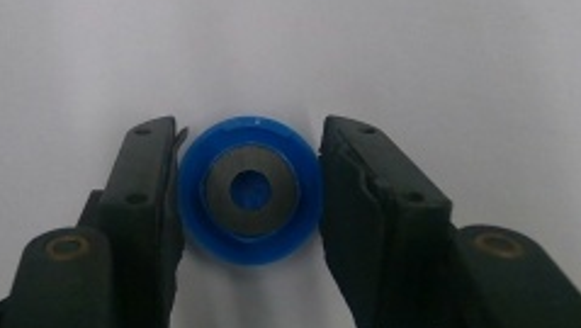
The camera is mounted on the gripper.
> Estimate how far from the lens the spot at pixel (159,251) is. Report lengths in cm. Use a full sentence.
In camera coordinates, the spot at pixel (159,251) has a depth of 6.9 cm.
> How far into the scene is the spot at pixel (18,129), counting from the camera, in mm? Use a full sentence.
Seen from the camera, the spot at pixel (18,129) lies at a depth of 107 mm.
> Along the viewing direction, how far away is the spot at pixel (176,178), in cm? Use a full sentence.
Looking through the camera, the spot at pixel (176,178) is about 8.7 cm away.
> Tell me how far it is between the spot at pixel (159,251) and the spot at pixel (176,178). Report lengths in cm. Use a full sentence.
The vector from the spot at pixel (159,251) to the spot at pixel (176,178) has a length of 2.0 cm.
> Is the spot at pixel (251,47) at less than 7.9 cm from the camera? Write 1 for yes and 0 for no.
0
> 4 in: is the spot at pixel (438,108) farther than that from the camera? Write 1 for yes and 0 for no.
1
